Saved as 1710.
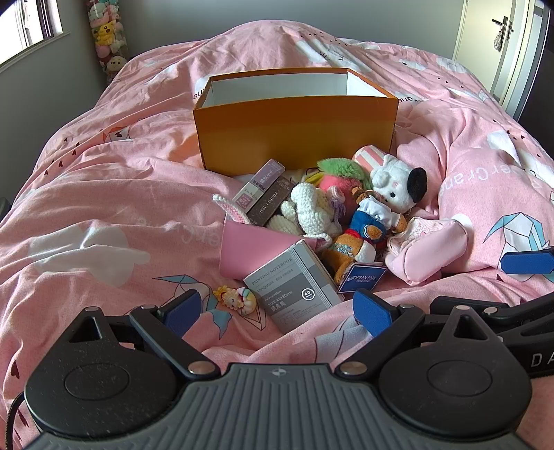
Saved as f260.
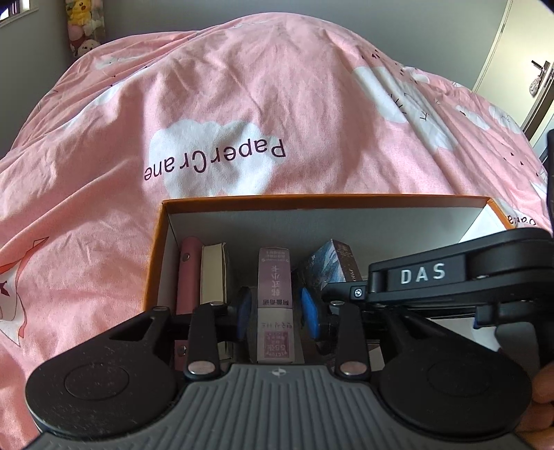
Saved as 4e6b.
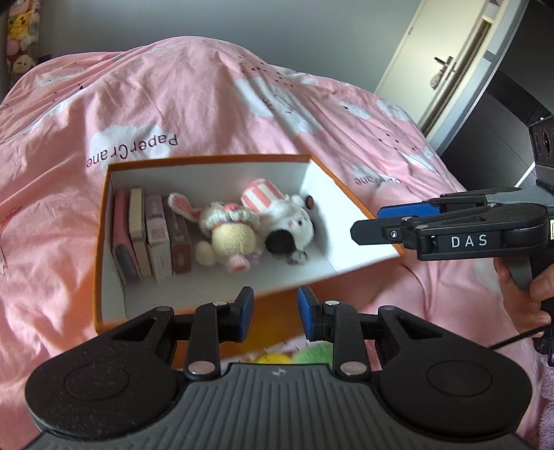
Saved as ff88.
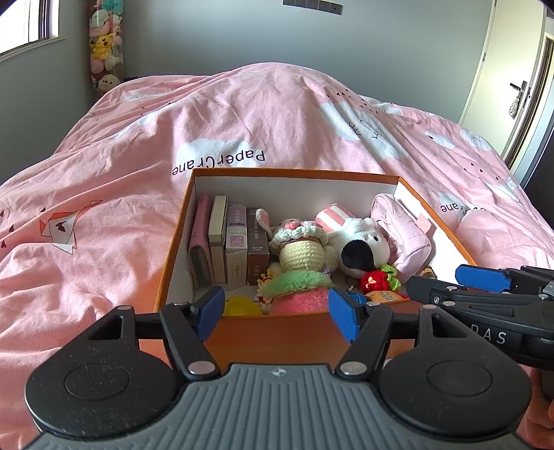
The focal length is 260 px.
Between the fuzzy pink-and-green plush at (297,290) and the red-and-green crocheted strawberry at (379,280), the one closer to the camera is the fuzzy pink-and-green plush.
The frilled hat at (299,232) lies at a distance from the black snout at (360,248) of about 75 millimeters.
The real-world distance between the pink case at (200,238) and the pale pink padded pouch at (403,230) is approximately 234 millimeters.
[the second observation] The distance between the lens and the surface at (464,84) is 1641 millimeters.
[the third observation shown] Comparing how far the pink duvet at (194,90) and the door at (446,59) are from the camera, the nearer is the pink duvet.
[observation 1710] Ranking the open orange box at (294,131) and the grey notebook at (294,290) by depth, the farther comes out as the open orange box.
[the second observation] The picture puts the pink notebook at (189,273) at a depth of 165 millimeters.
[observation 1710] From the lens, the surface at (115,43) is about 1302 millimeters away.
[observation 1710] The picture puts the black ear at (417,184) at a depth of 297 millimeters.
